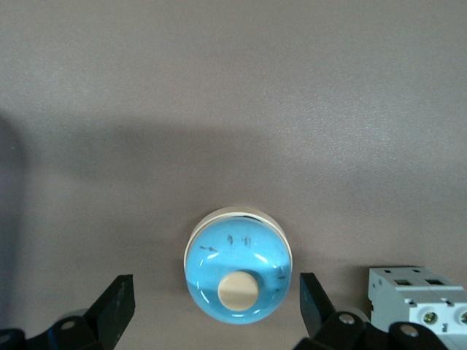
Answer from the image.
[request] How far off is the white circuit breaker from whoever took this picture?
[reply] 5.5in
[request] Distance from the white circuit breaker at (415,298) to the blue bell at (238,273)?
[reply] 3.5in
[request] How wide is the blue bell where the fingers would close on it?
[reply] 2.2in
